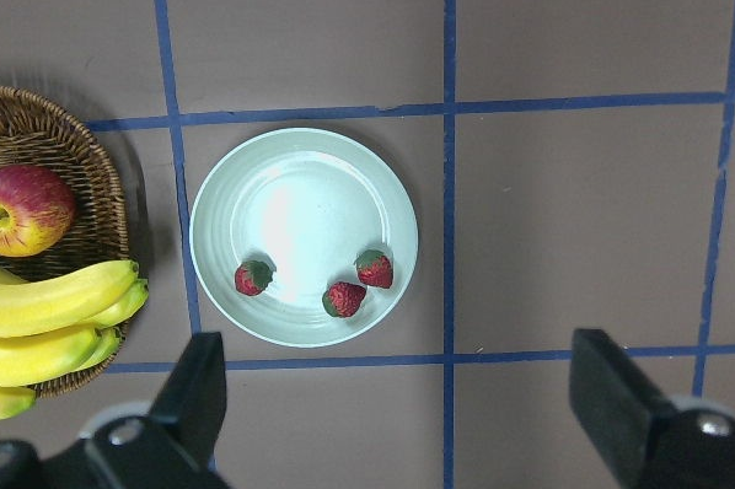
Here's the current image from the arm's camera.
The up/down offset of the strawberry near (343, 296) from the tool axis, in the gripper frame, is 11.3 cm down.
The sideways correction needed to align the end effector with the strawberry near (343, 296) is 2.9 cm to the left.
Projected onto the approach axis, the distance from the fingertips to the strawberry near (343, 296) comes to 32.7 cm.
